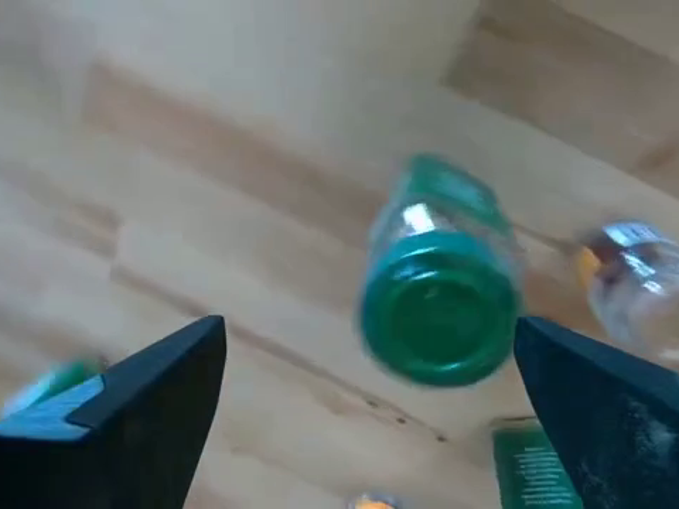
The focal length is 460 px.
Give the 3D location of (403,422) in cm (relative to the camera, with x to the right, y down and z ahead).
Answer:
(3.9, 10.2, 27.7)

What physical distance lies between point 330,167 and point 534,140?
92mm

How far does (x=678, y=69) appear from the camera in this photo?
0.597ft

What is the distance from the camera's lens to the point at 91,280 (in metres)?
0.274

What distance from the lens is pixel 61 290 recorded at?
281mm

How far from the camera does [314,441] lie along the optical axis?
0.297m

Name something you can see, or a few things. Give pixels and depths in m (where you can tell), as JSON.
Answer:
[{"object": "green-lidded jar", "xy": [437, 314], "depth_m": 0.122}, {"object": "clear-lidded jar", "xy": [650, 287]}]

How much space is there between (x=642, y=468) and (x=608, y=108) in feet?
0.546

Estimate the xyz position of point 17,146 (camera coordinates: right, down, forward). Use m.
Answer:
(-0.176, -0.059, 0.245)

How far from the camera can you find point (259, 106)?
0.215 metres

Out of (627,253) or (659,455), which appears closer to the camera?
(659,455)

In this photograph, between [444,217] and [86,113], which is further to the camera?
[86,113]

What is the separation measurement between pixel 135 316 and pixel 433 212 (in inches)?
8.43

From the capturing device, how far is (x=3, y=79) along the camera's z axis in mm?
231

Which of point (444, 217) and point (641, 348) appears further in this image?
point (641, 348)

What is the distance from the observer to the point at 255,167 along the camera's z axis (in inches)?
8.95

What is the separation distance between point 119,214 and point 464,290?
20.6 centimetres

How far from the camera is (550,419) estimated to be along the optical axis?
0.093m
